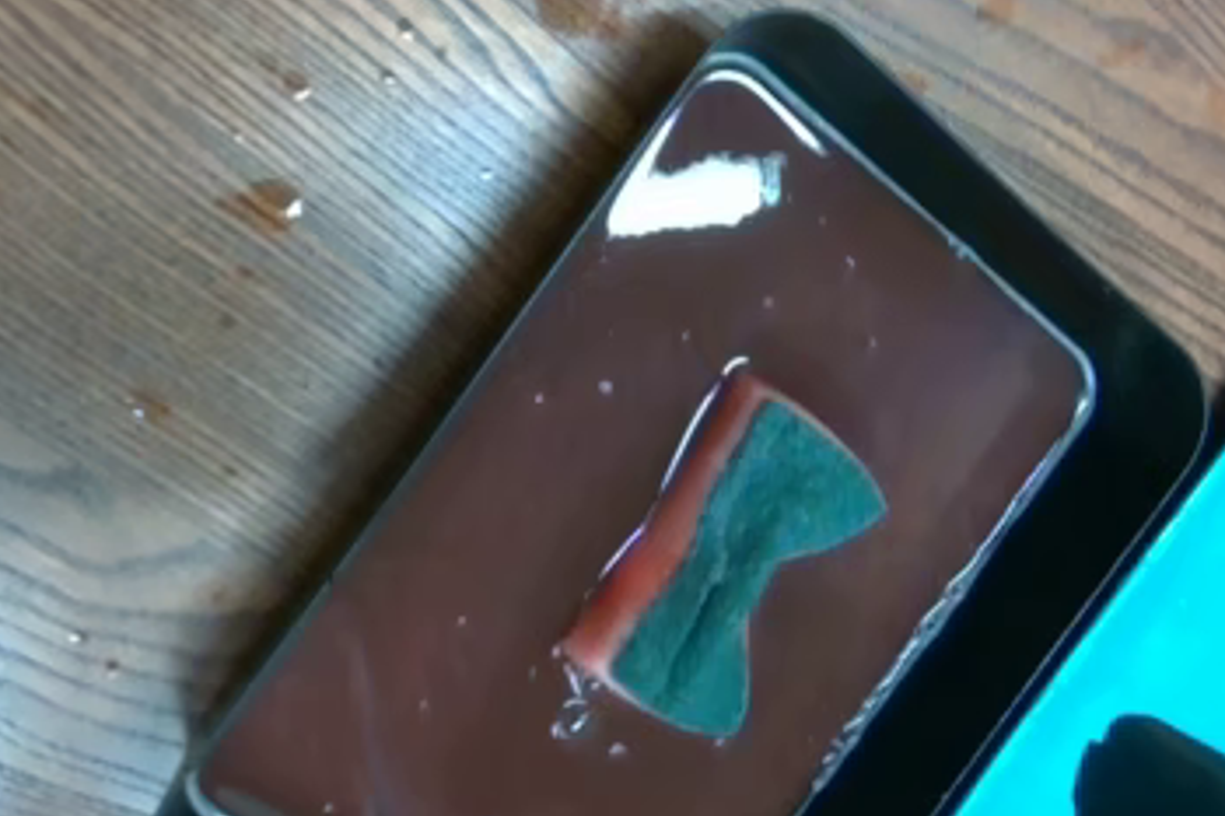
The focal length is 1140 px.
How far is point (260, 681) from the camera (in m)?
0.31
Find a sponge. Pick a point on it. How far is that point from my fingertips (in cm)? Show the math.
Where the fingertips would meet: pixel (521, 765), depth ≈ 9.5 cm
Sponge: pixel (775, 499), depth ≈ 30.6 cm
Forward = object depth − fingertip depth = 30.6 − 9.5 = 21.1 cm
Right of the fingertips ≈ 6.6 cm
Down from the fingertips ≈ 0.3 cm
Straight-line distance = √(forward² + right² + down²) = √(21.1² + 6.6² + 0.3²) = 22.1 cm
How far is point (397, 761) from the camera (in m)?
0.32
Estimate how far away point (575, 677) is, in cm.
33.1
